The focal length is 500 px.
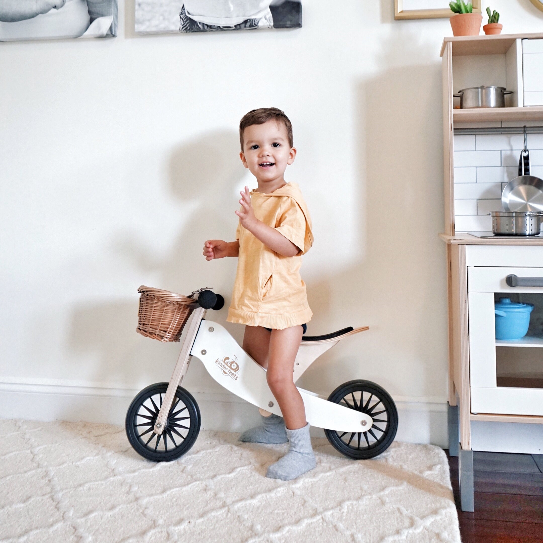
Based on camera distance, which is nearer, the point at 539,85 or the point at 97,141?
the point at 539,85

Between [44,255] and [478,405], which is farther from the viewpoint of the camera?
[44,255]

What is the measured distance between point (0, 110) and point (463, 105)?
1848 millimetres

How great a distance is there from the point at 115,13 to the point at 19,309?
1287 millimetres

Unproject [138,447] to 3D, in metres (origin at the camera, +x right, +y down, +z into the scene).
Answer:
(-0.46, 0.61, 1.72)

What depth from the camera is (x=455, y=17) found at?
1627 mm

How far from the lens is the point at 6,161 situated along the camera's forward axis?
2113mm

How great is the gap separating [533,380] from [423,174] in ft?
2.66

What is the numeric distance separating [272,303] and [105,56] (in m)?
1.24

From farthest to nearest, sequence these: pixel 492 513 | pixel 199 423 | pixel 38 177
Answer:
1. pixel 38 177
2. pixel 199 423
3. pixel 492 513

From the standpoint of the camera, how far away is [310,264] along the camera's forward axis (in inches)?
76.1

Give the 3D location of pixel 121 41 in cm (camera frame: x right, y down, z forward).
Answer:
(-60, -93, 200)

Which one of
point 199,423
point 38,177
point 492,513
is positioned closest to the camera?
point 492,513

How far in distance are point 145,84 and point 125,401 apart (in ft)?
4.25

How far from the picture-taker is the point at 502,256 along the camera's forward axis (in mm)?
1467

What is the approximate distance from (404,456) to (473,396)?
43 cm

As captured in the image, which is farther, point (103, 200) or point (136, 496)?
point (103, 200)

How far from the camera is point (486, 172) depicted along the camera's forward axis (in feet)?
6.00

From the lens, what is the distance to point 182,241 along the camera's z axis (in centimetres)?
201

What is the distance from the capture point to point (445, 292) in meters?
1.87

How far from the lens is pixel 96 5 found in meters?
1.98

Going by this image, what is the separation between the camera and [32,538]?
128 centimetres

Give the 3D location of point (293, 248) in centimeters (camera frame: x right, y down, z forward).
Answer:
(7, -8, 162)
